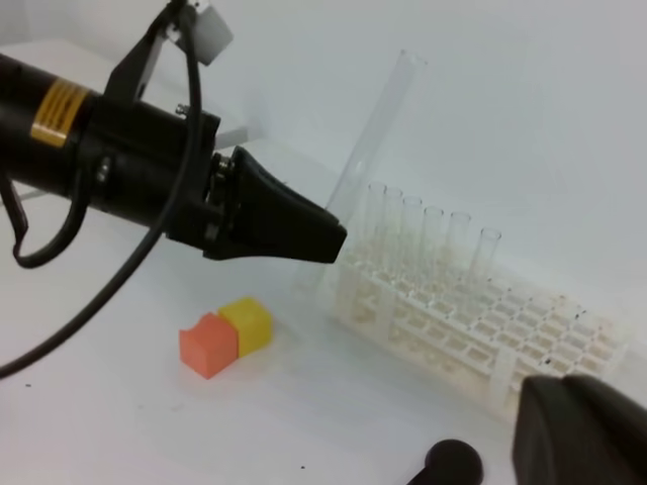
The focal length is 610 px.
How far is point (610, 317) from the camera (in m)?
0.623
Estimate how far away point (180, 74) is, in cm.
111.5
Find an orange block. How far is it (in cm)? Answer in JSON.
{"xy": [207, 345], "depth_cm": 52.1}
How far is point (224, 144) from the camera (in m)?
1.004
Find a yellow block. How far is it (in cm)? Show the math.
Position in the image: (250, 321)
Endpoints: (237, 300), (260, 348)
Size in pixels = √((260 − 237)² + (348 − 300)²) = 53 px
True size ≈ 5.0 cm
Distance from the camera = focal length × true size / size in pixels = 610 × 5.0 / 53 = 57.5 cm
